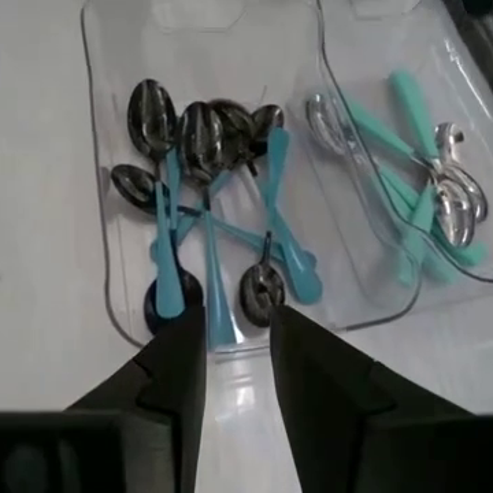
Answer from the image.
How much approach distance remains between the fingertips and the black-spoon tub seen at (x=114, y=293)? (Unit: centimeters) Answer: 20
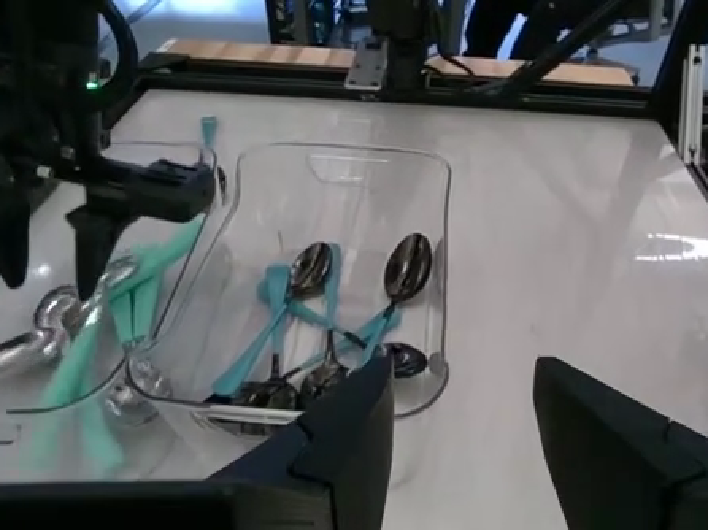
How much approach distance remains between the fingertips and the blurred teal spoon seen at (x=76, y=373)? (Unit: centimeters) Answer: 22
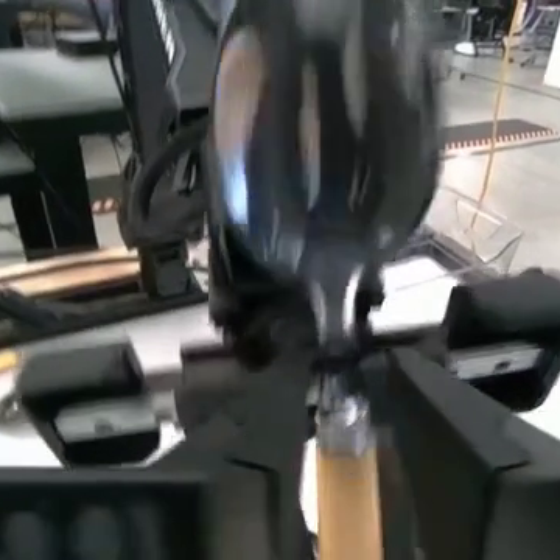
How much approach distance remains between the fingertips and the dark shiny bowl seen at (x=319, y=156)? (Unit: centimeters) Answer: 1
